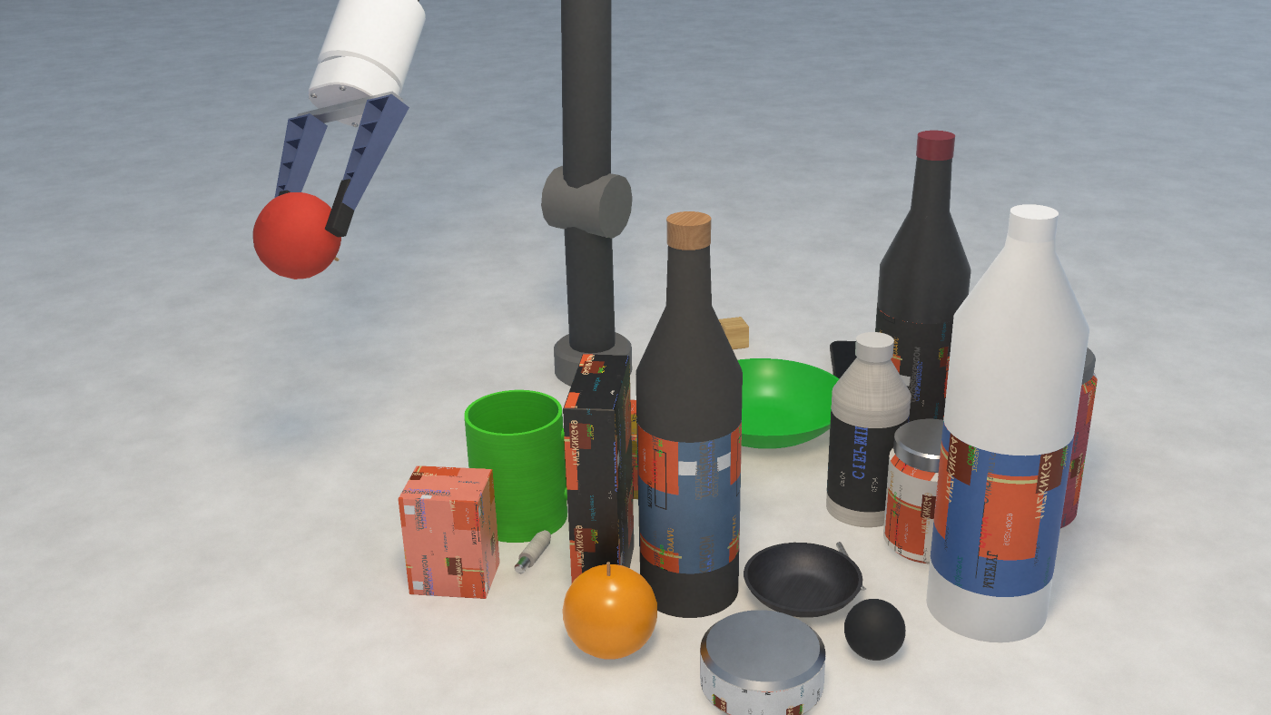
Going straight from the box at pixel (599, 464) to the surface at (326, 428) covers 17 in.
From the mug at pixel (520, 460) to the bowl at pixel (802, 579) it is 9 in.
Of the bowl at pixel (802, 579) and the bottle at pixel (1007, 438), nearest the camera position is the bottle.
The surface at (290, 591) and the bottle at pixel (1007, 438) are 22 in apart.
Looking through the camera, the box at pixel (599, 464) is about 35 in away.
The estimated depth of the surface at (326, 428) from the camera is 48 in.
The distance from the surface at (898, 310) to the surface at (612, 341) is 13 in.
